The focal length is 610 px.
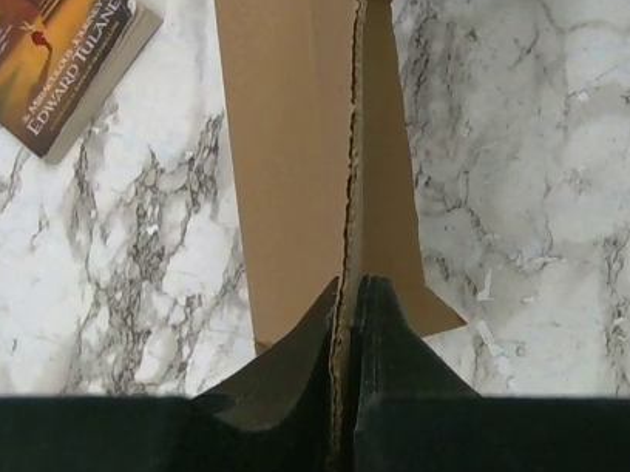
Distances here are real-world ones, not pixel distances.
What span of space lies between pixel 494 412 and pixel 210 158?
39.5 cm

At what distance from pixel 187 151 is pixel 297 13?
0.680ft

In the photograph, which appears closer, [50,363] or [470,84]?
[470,84]

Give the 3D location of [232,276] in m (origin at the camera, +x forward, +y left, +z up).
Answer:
(0.400, 0.052, -0.026)

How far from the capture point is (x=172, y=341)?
16.04 inches

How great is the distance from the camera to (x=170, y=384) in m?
0.404

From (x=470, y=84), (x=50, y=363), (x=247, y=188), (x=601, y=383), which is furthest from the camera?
(x=50, y=363)

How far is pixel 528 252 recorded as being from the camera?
34.5 centimetres

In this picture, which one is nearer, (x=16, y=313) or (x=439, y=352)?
(x=439, y=352)

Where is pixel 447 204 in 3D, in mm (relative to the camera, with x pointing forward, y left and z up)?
(362, -80, 19)

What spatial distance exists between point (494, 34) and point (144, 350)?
0.304 metres

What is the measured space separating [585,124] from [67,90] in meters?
0.344

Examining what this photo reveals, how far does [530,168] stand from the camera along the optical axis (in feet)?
1.147

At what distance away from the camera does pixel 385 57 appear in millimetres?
336

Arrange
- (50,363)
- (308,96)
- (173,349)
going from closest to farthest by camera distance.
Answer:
(308,96) → (173,349) → (50,363)

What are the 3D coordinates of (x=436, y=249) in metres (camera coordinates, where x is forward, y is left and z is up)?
(0.361, -0.073, -0.008)

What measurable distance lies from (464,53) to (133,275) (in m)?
0.261

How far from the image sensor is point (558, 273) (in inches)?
13.31

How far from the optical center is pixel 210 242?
407mm

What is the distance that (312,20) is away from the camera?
0.728ft

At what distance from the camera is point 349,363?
0.313 ft

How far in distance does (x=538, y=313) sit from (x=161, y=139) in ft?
0.896

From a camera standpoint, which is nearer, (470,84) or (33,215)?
(470,84)
